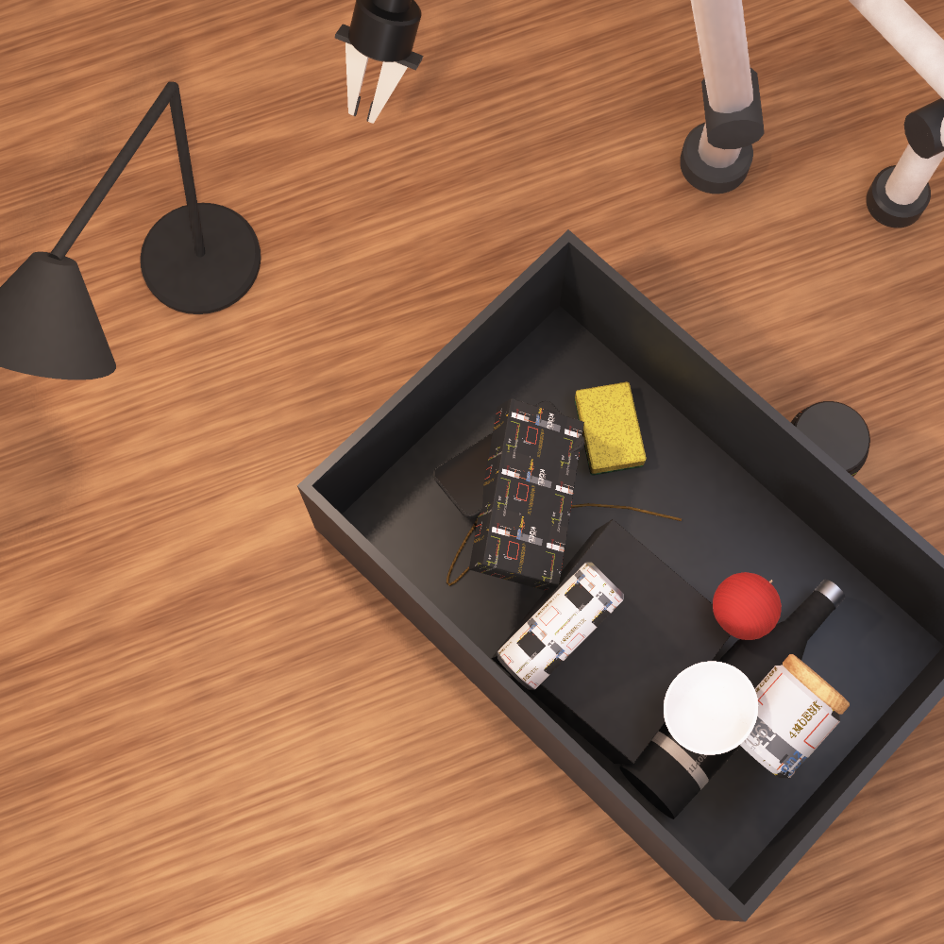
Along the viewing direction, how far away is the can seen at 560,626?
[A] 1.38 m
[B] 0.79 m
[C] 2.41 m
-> A
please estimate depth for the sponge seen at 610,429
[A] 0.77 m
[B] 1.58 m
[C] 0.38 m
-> B
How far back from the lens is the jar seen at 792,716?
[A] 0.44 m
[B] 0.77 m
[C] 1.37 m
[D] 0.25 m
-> C
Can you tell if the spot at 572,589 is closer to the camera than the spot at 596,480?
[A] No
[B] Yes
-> B
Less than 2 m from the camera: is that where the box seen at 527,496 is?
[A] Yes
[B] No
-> A
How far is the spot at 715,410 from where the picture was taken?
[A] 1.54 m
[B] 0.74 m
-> A
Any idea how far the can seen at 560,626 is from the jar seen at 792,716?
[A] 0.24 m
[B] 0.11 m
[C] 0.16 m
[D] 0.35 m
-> A
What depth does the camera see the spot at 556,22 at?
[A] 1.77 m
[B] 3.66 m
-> A
